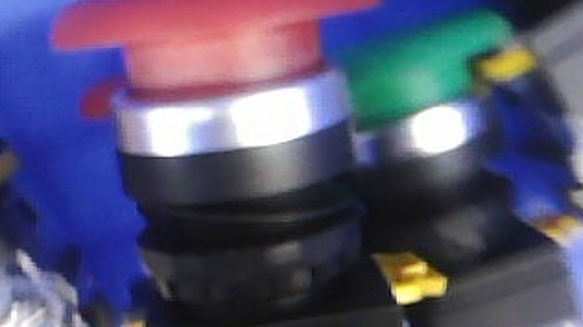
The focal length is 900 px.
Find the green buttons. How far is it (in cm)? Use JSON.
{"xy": [419, 61], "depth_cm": 13.7}
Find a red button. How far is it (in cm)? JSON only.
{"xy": [226, 36], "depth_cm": 10.0}
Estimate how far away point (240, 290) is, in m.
0.112
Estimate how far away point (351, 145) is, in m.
0.116
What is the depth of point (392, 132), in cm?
14.0
